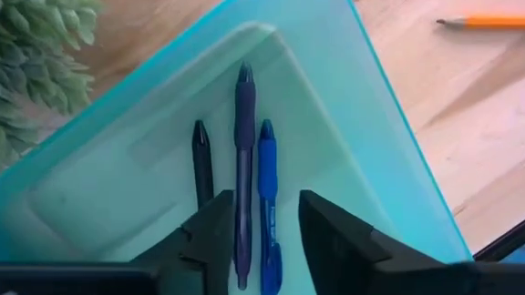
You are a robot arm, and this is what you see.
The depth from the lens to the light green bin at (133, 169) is 16.9 cm.
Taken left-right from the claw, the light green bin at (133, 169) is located 7.4 cm left.
